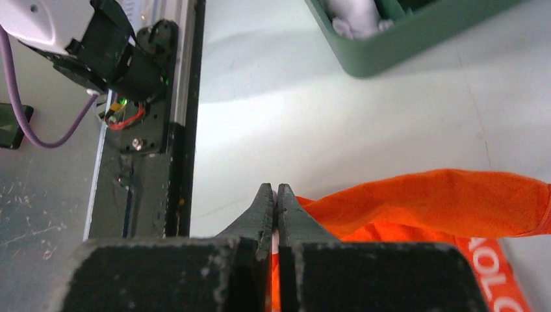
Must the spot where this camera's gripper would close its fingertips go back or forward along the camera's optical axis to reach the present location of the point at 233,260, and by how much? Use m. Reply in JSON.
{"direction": "back", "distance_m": 0.116}

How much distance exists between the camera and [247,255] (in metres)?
0.040

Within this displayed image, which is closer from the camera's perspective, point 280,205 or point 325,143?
point 280,205

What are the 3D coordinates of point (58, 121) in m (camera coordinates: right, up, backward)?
(-0.351, 0.058, -0.441)

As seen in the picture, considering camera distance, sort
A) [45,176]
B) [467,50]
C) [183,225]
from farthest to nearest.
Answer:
[45,176]
[183,225]
[467,50]

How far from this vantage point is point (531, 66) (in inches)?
10.18

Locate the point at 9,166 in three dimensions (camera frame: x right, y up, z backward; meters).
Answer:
(-0.436, -0.015, -0.449)

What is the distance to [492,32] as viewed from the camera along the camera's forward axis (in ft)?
0.907

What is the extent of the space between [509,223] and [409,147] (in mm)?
99

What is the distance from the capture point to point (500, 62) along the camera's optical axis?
10.53 inches

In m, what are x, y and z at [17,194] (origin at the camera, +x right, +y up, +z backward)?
(-0.401, -0.057, -0.427)

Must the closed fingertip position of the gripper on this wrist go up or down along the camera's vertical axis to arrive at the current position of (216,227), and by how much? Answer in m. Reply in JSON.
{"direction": "down", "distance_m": 0.063}

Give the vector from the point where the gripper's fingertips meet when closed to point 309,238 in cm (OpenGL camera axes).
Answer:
(0.9, -0.6, 7.1)

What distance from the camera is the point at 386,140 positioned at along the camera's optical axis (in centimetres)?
28.3

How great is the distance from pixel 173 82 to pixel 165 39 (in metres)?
0.069

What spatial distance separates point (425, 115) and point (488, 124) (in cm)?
5.4

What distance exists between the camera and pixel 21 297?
37.4cm

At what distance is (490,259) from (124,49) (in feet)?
1.322

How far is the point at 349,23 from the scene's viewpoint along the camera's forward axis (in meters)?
0.264

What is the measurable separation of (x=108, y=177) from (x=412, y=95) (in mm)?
390

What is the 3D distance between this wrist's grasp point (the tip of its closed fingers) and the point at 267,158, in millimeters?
170

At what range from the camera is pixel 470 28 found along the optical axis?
284mm

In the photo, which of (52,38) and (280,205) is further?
(52,38)

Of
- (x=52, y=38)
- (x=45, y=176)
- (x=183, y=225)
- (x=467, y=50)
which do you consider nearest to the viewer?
(x=52, y=38)

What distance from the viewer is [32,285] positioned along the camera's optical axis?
14.70 inches

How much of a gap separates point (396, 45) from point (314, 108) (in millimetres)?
103

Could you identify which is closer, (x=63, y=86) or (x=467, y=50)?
(x=467, y=50)
